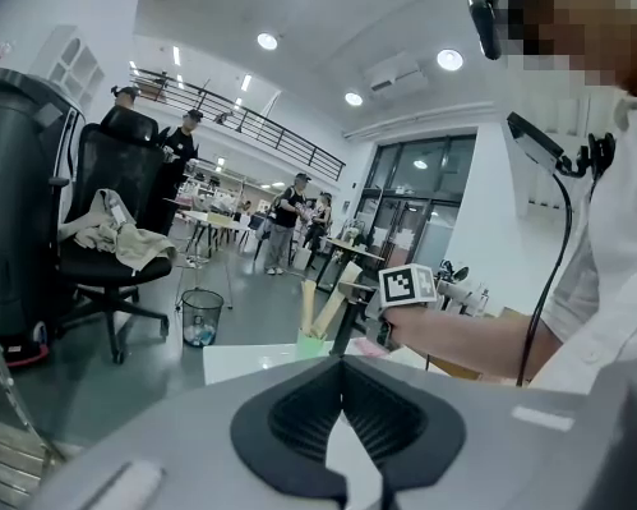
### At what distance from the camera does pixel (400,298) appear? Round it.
roughly 0.3 m

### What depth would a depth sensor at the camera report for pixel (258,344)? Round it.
roughly 1.2 m

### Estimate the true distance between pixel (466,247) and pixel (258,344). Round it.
roughly 3.8 m

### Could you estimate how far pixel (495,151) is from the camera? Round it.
roughly 2.7 m

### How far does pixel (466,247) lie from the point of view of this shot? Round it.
roughly 3.0 m

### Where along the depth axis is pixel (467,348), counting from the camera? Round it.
roughly 0.2 m

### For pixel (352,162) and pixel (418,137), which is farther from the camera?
pixel (352,162)

